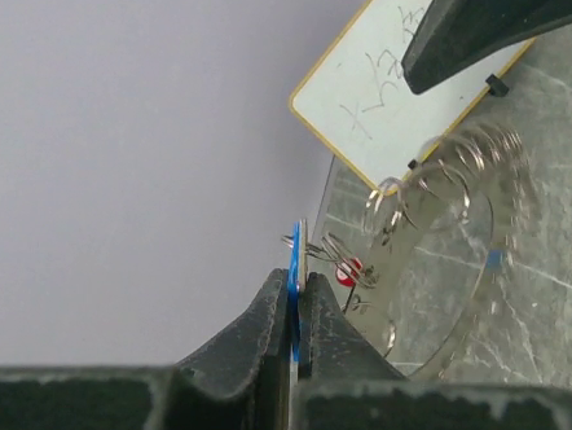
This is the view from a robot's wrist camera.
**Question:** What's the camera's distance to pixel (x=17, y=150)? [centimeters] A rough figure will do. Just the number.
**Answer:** 56

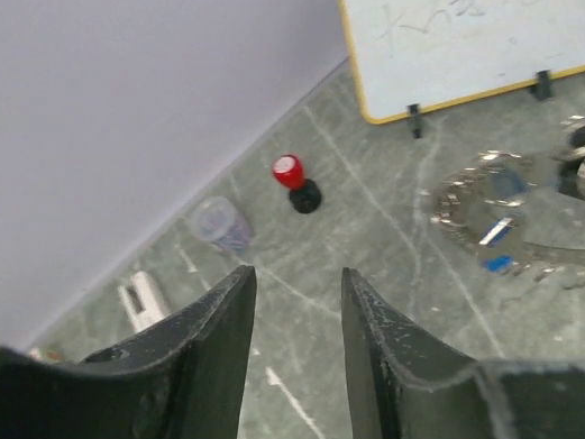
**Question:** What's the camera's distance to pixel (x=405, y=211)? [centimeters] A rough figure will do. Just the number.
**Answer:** 49

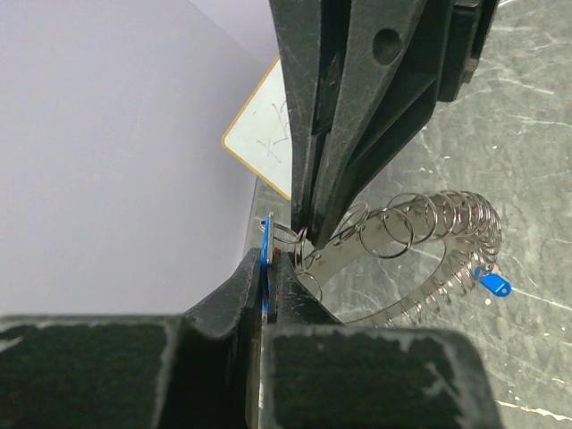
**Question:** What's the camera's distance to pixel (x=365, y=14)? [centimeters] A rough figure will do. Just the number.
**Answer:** 9

